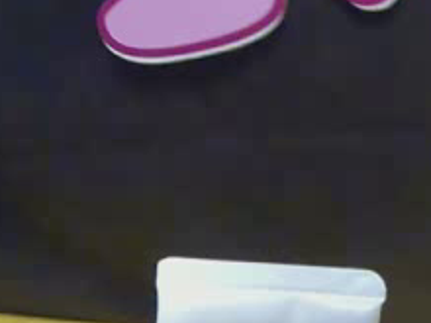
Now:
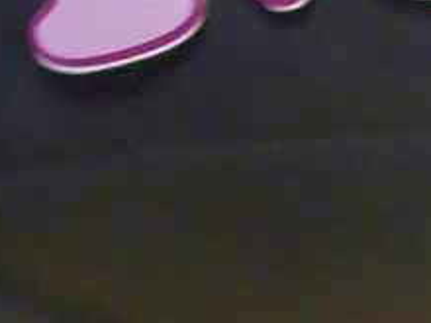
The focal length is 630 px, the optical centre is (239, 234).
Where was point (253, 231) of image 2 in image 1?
[321, 216]
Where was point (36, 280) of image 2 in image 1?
[96, 254]
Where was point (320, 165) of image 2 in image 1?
[393, 157]
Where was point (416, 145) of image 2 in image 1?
out of view
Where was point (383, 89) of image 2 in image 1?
out of view
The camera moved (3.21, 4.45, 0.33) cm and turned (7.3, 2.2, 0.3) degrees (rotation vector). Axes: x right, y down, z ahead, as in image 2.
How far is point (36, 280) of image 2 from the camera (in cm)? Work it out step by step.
Same point in image 1: (96, 254)
Lens distortion: too large to triangulate
Depth ≈ 54.8 cm
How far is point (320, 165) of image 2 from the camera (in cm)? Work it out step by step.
Same point in image 1: (393, 157)
Lens distortion: too large to triangulate
Depth ≈ 40.0 cm
